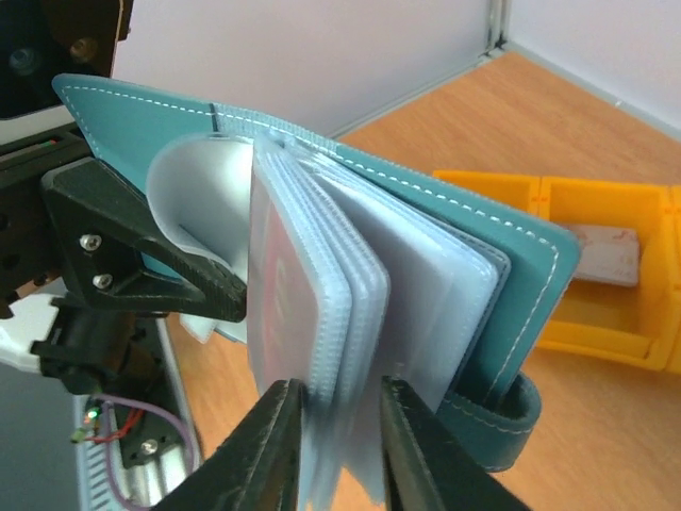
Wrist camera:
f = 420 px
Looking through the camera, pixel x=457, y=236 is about 0.087 meters away.
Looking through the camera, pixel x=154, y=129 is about 0.130 meters away.
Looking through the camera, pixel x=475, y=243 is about 0.087 meters away.
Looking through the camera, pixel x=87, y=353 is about 0.385 meters away.
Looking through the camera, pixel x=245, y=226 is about 0.132 meters away.
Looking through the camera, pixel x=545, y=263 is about 0.081 meters away.
